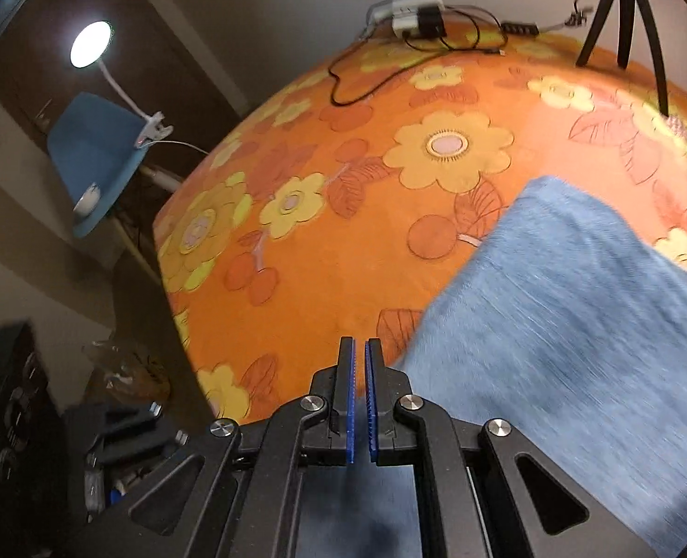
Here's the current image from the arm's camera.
which farther the surface at (139, 389) or the surface at (559, 153) - the surface at (139, 389)
true distance the surface at (386, 298) to the surface at (580, 304) - 103 millimetres
the surface at (139, 389) distance from the surface at (541, 326) - 904 millimetres
Euclidean the surface at (543, 267)–the surface at (559, 153) - 109 millimetres
